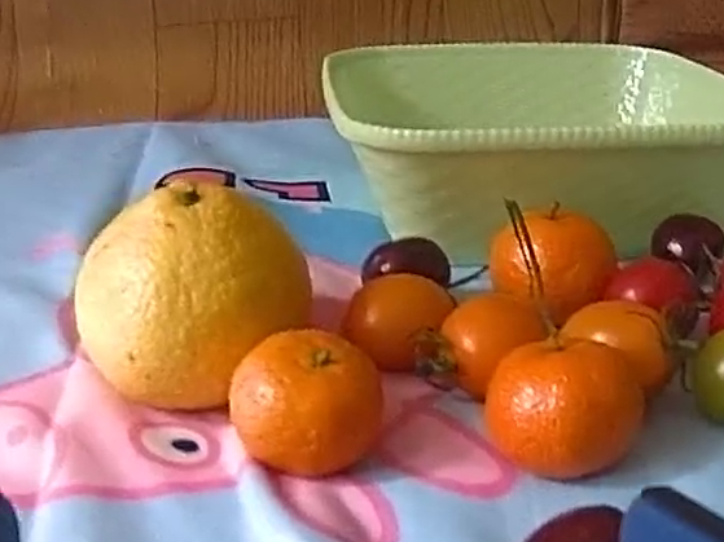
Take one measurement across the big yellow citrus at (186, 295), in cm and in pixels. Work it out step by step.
Real span ≈ 6.5 cm
Edges: (103, 376), (272, 212)
Apparent span = √((272 − 103)² + (376 − 212)²) = 235 px
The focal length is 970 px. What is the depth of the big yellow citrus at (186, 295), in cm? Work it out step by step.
Depth = focal length × real span ÷ apparent span = 970 × 6.5 ÷ 235 = 26.8 cm
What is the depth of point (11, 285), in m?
0.341
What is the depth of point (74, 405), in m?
0.265
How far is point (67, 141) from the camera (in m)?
0.516
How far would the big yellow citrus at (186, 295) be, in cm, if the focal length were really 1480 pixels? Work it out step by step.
Depth = focal length × real span ÷ apparent span = 1480 × 6.5 ÷ 235 = 40.9 cm
